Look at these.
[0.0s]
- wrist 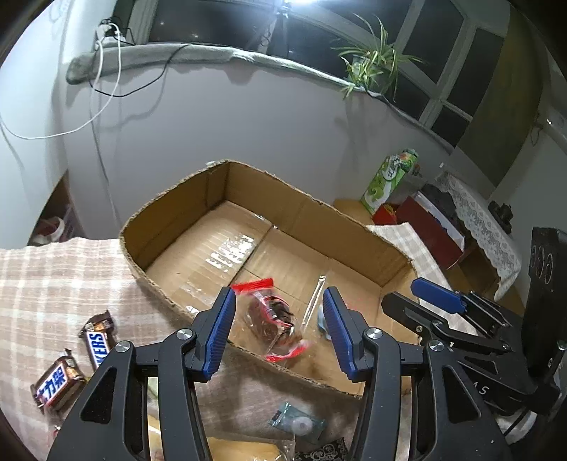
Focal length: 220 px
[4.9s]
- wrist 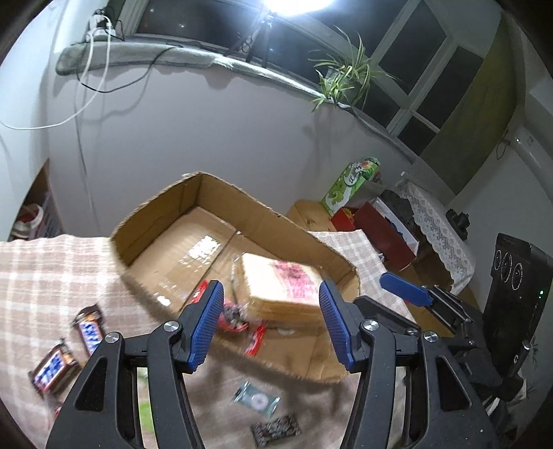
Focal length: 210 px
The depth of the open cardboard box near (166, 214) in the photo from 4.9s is 23.7 centimetres.
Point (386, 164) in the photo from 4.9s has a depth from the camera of 91.4 centimetres.
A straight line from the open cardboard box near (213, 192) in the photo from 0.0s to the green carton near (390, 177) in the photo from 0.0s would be 73.2 centimetres long.
